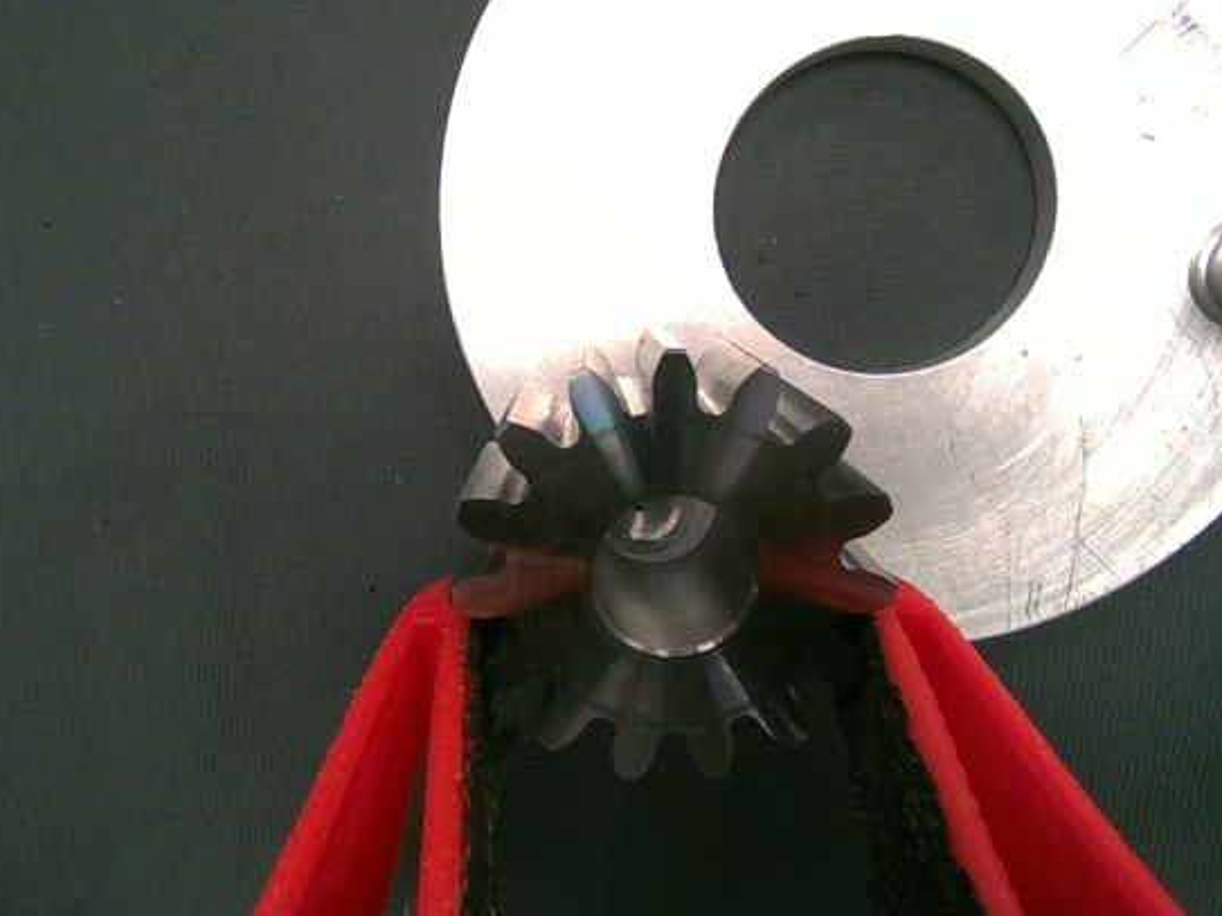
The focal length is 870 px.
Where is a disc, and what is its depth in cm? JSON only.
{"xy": [534, 266], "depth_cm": 14.1}
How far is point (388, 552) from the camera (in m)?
0.15
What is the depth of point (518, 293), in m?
0.14
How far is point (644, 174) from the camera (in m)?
0.14
